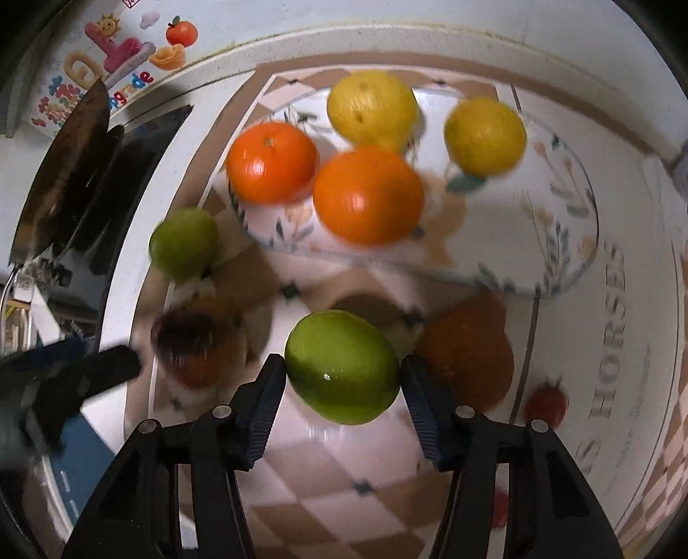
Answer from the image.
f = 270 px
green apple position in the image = (342, 366)
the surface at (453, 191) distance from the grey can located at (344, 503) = Not in view
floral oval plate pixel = (555, 241)
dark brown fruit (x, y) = (194, 340)
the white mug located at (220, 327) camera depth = Can't see any white mug
